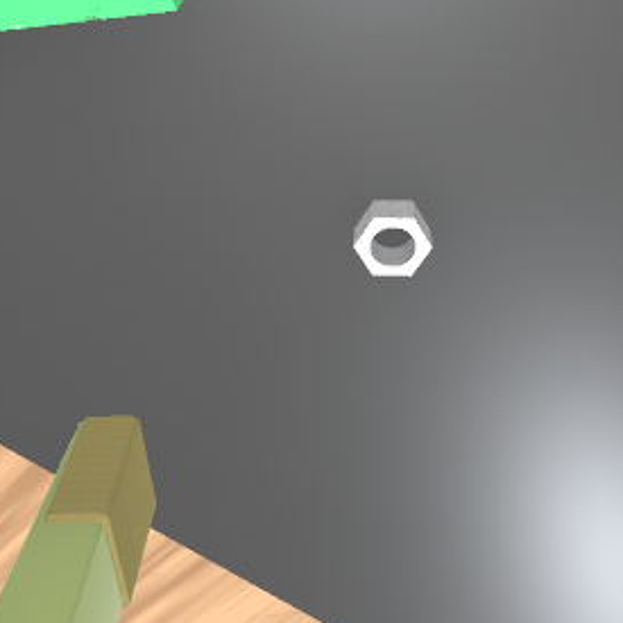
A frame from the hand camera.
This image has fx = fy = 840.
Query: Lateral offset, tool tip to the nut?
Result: Left by 3 mm.
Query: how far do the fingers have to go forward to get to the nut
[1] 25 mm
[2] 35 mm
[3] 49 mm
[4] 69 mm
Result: [4] 69 mm
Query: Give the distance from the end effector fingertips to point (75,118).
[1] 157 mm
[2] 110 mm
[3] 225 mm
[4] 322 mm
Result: [2] 110 mm
